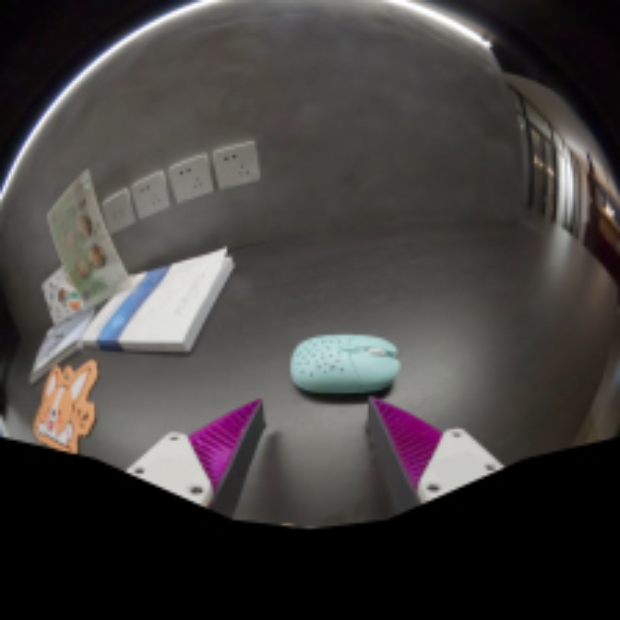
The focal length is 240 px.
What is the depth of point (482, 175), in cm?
49.2
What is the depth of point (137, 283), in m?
0.424
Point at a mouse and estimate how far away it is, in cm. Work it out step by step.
Pixel: (322, 363)
Edge pixels: (292, 363), (399, 363)
Size in the image = 399 - 292 = 107 px
Actual size ≈ 10.0 cm
Depth = focal length * actual size / size in the image = 240 * 10.0 / 107 = 22.4 cm
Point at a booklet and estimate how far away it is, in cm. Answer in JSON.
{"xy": [167, 308], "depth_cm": 32.7}
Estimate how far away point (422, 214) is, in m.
0.549
